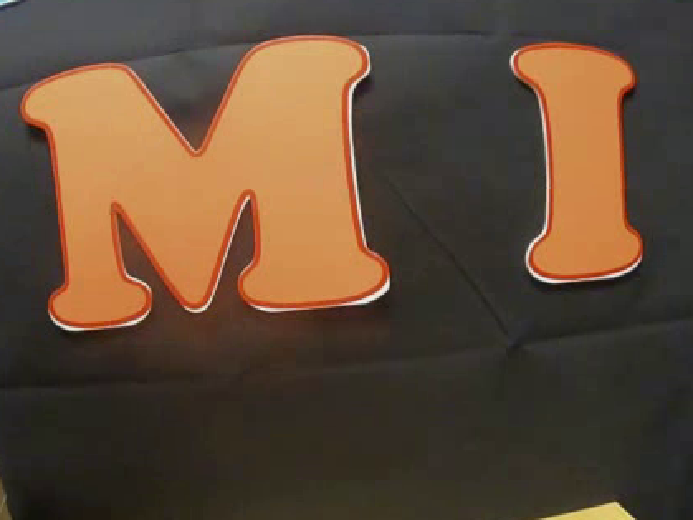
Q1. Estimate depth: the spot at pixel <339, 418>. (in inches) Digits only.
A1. 26.7

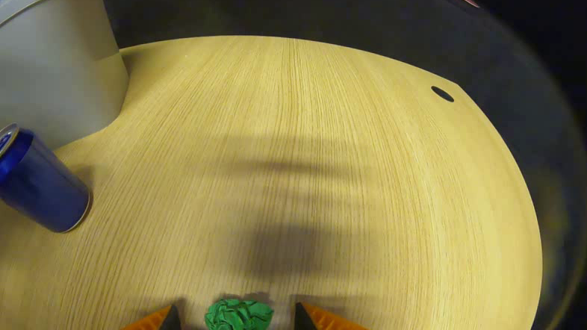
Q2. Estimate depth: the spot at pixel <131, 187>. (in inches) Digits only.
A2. 5.5

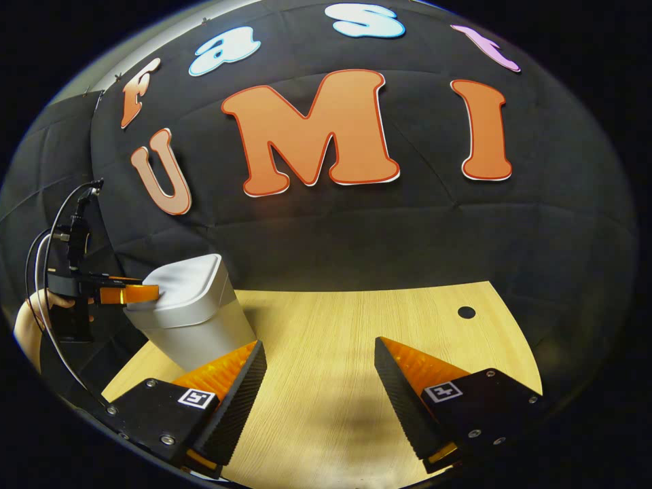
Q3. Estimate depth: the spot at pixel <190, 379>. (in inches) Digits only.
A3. 3.0

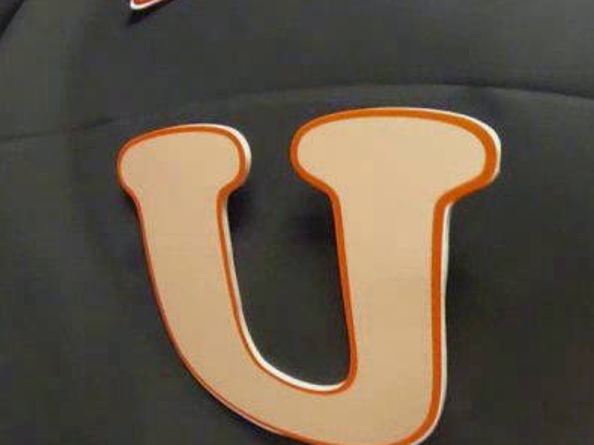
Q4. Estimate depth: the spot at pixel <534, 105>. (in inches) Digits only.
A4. 10.9

